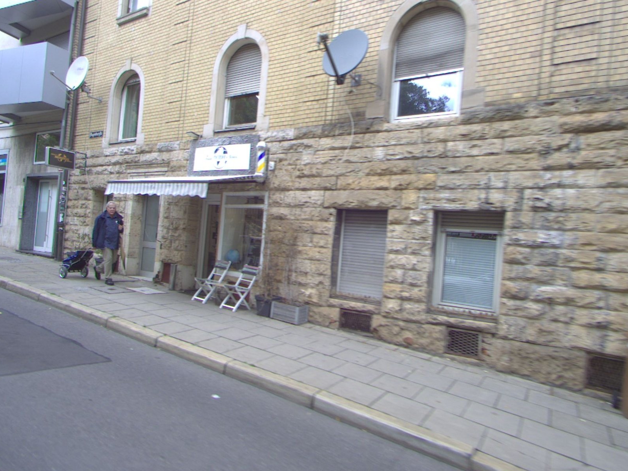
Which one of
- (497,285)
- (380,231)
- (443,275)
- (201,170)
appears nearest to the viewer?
(497,285)

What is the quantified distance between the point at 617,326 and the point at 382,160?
3.85 metres

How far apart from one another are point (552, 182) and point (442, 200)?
1442mm

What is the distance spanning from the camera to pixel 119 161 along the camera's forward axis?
1030 cm

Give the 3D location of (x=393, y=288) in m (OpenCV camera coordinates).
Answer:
(1.26, 0.81, 6.12)

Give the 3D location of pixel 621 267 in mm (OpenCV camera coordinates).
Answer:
(3743, 376, 4618)

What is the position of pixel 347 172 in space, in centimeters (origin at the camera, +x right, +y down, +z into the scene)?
(57, -105, 670)

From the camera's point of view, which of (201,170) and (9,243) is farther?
(9,243)

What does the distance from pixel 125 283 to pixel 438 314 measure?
6.96m

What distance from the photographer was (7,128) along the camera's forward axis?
14.0m

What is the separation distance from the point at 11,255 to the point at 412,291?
1205 centimetres

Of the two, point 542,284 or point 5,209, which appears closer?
point 542,284

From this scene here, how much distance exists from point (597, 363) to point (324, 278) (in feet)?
13.3

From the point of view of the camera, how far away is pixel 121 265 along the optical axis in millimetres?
8884

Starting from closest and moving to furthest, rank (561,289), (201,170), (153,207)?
(561,289) < (201,170) < (153,207)

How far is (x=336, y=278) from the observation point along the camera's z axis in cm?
696

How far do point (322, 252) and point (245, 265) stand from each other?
189 cm

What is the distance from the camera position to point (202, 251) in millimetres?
9167

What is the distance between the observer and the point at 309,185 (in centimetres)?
709

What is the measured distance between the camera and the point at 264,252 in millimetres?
7504

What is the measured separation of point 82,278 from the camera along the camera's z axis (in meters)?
9.07

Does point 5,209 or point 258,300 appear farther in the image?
point 5,209

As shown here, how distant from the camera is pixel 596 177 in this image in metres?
4.80
